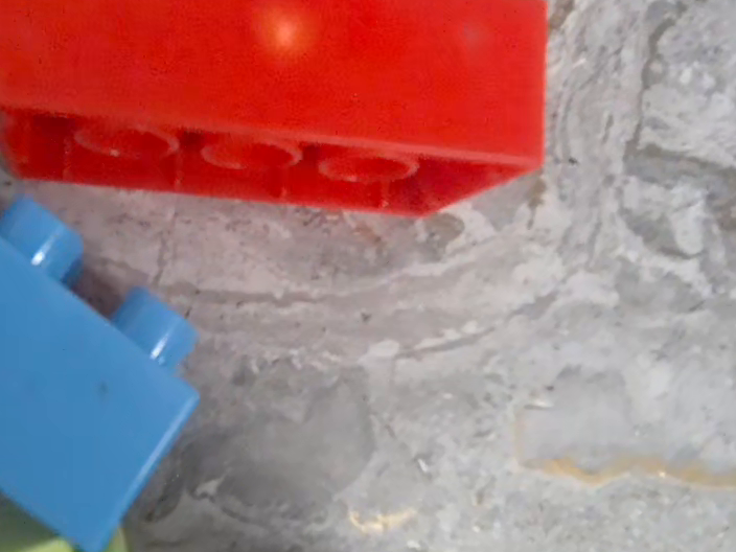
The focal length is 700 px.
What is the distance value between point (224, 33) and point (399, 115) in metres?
0.021

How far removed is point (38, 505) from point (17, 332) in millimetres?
17

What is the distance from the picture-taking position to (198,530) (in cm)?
10.0

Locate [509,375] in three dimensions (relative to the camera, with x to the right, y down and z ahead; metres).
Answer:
(0.021, 0.015, 0.121)

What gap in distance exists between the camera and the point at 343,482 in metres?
0.109

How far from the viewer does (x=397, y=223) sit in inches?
4.57

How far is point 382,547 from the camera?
0.110m

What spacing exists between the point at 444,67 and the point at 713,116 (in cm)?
7.3

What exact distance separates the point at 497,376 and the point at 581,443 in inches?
0.72

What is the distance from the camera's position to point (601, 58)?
0.435 ft

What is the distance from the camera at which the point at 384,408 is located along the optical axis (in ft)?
0.369

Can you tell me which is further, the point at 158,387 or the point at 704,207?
the point at 704,207

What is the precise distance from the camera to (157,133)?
83mm

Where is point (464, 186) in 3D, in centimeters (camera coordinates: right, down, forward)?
(1.2, -1.1, 10.1)

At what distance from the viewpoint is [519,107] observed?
0.089 m

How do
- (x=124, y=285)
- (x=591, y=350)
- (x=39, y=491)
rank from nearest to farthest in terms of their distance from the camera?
(x=39, y=491) < (x=124, y=285) < (x=591, y=350)

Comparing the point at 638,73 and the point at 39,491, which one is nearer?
the point at 39,491

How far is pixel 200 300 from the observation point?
103 mm

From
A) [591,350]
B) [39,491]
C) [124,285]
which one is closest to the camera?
[39,491]

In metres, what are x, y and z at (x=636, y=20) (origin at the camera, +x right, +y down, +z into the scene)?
(0.043, -0.040, 0.135)

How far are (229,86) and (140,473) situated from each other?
1.57 inches

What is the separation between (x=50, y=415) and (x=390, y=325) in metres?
0.060

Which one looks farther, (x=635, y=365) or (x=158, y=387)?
(x=635, y=365)
